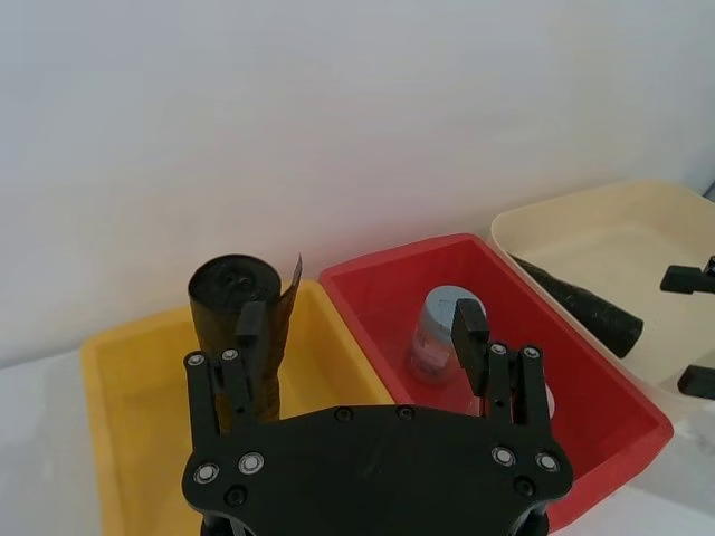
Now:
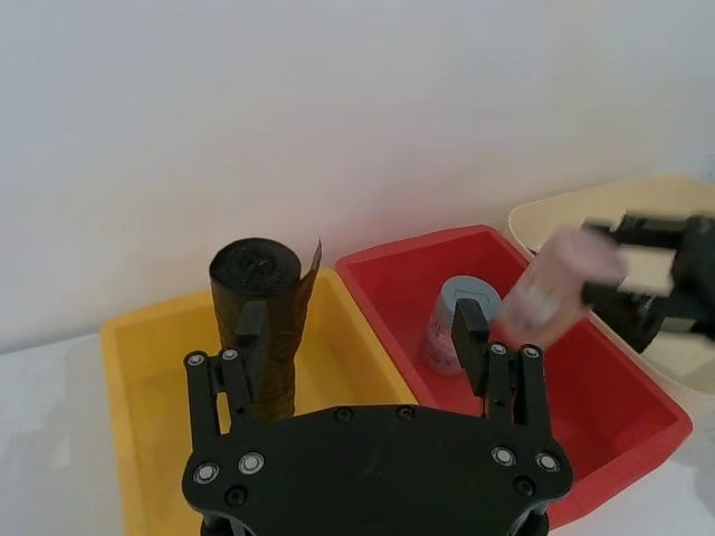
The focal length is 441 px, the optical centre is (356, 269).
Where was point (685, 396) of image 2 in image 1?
[666, 401]
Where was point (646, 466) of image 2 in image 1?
[628, 471]
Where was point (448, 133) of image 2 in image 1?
[429, 143]
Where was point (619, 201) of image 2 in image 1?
[601, 206]
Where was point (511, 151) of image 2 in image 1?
[492, 159]
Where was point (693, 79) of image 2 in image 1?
[667, 88]
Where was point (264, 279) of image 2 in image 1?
[243, 295]
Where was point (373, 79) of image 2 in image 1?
[353, 92]
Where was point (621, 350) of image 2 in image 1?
[603, 355]
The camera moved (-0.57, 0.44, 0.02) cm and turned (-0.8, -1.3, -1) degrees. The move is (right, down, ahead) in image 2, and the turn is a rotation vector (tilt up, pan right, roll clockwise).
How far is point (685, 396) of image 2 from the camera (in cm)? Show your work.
Match in image 1: (666, 401)
Lens distortion: small
With the camera's turn undone = (666, 401) rotated by (0.8, 1.3, 1) degrees = (677, 402)
Disparity in x = 677 - 685 = -8 px, too small to triangulate
Depth by eye ≈ 34.5 cm
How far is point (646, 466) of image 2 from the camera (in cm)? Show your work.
Match in image 1: (628, 471)
Lens distortion: small
With the camera's turn undone = (628, 471) rotated by (0.8, 1.3, 1) degrees = (637, 471)
Disparity in x = 637 - 646 = -9 px, too small to triangulate
Depth by eye ≈ 30.1 cm
